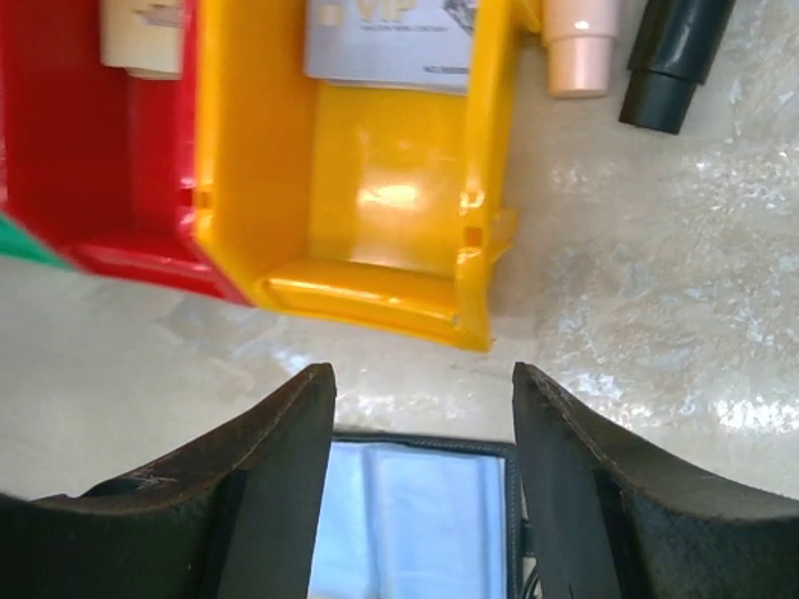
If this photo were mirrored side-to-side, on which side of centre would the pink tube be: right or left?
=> left
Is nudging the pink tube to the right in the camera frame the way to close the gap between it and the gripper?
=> no
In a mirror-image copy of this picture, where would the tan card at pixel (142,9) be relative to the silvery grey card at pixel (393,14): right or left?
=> right
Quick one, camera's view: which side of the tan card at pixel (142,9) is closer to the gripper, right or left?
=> right
